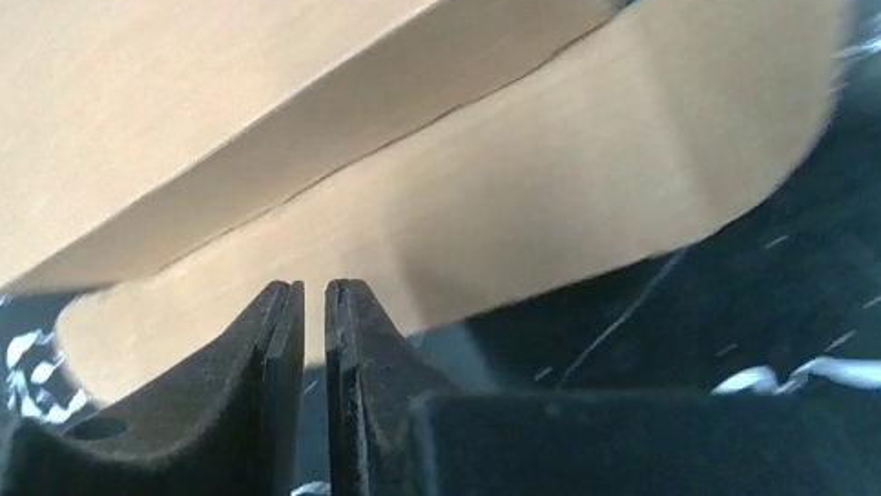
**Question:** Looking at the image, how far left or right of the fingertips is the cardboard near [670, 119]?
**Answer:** Something like 71 millimeters to the right.

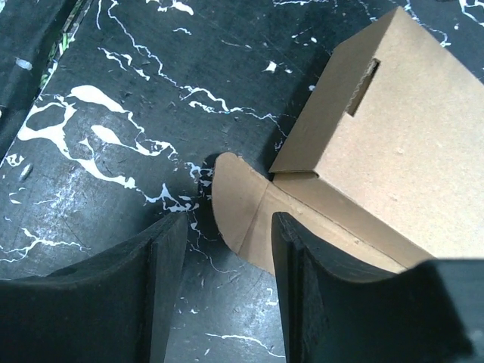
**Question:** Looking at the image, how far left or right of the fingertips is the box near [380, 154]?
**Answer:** Something like 71 millimeters to the right.

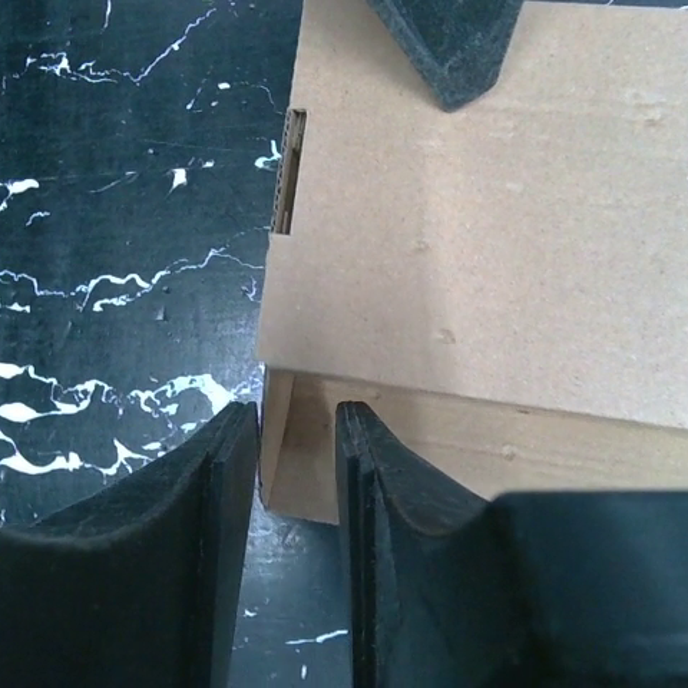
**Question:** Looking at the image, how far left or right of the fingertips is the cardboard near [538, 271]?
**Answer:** Something like 56 millimeters to the right.

